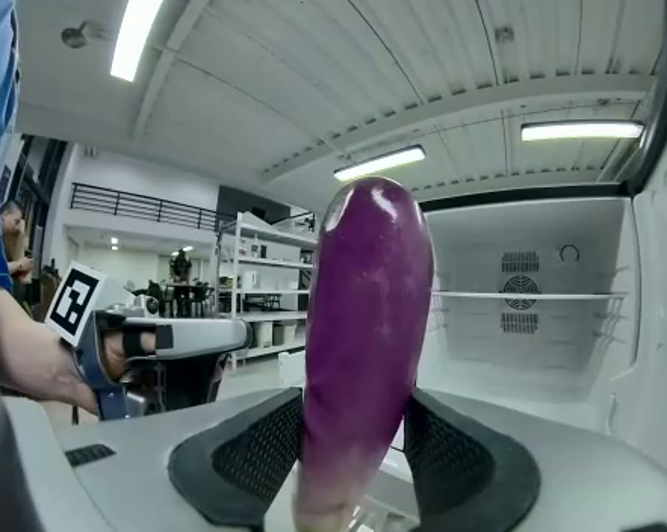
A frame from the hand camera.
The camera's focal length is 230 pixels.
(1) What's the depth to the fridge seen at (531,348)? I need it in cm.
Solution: 41.2 cm
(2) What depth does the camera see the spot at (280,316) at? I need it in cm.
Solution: 326.9 cm
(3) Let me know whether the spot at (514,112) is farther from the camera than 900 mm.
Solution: Yep
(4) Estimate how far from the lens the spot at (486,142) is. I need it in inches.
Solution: 92.5 in
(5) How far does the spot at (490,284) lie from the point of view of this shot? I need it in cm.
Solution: 49.5 cm
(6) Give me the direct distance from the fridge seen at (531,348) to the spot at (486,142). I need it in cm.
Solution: 298.9 cm
